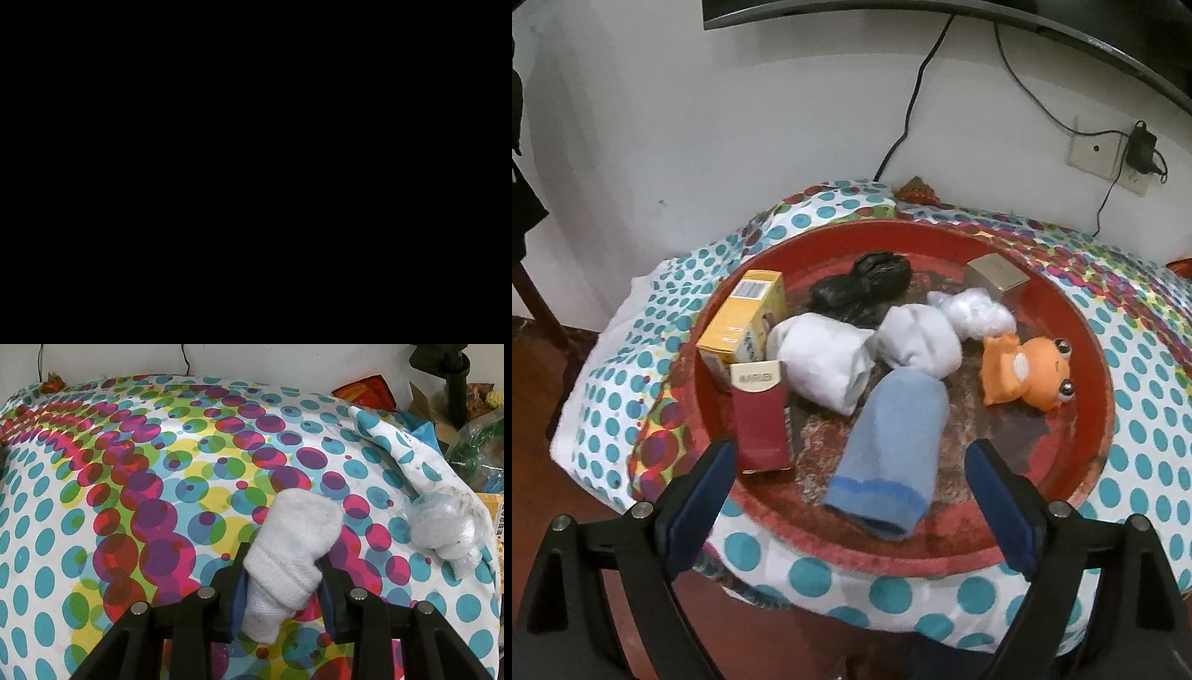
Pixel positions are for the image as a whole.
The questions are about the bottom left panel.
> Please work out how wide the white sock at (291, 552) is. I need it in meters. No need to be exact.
0.03
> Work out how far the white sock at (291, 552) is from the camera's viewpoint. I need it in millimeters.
89
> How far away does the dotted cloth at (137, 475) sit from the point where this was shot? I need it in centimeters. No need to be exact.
15
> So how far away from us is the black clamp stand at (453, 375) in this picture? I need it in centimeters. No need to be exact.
17
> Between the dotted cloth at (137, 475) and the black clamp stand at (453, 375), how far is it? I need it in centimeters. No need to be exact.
33
